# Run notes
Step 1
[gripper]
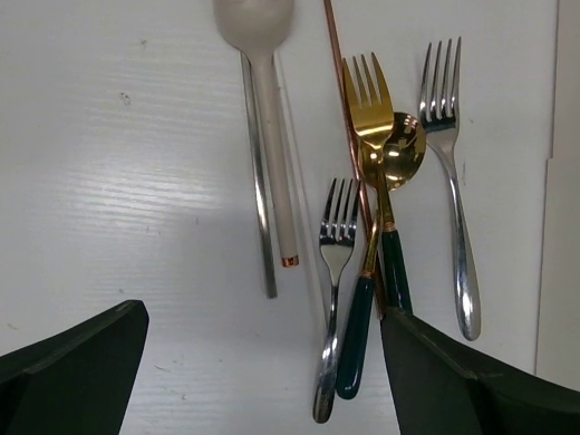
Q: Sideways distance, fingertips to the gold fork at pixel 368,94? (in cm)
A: 5.8cm to the right
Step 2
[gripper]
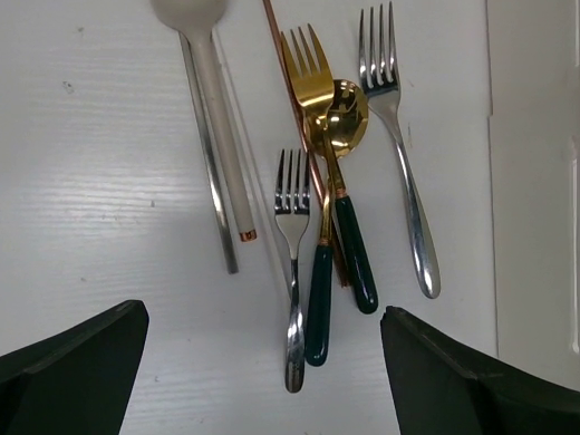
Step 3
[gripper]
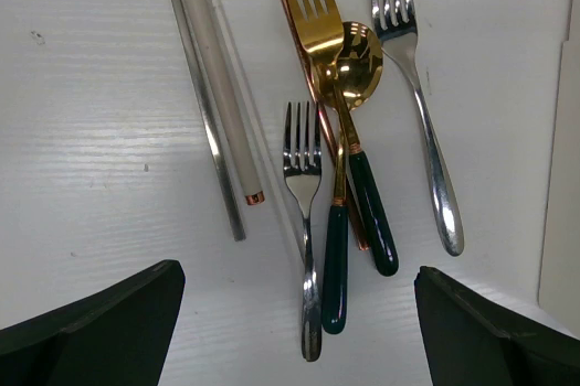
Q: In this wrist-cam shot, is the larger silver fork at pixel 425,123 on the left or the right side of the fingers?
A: right
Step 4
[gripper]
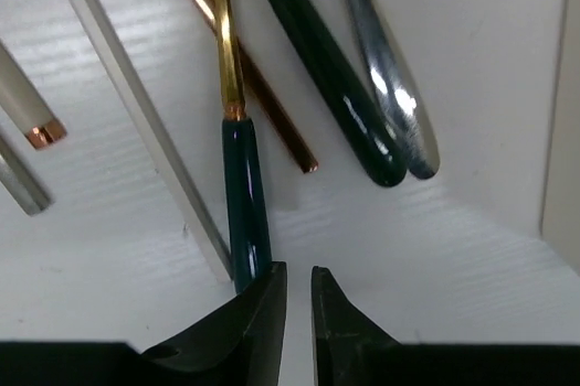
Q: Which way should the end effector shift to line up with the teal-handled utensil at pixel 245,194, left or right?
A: left
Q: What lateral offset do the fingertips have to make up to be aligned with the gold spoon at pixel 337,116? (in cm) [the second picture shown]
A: 4.0cm to the right
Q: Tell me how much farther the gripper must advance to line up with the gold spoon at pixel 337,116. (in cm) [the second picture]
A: about 15.3cm
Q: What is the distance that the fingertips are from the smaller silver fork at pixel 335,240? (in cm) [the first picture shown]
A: about 14.0cm
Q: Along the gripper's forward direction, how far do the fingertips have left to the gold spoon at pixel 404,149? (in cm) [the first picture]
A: about 13.2cm
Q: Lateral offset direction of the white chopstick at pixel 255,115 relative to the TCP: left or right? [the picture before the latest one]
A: left
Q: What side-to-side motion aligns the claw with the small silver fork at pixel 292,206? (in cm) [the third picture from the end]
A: 1.4cm to the right
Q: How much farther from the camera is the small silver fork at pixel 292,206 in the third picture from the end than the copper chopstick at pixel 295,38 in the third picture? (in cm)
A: 4.3cm
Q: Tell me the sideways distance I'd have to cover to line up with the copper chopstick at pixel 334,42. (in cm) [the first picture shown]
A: 3.8cm to the right
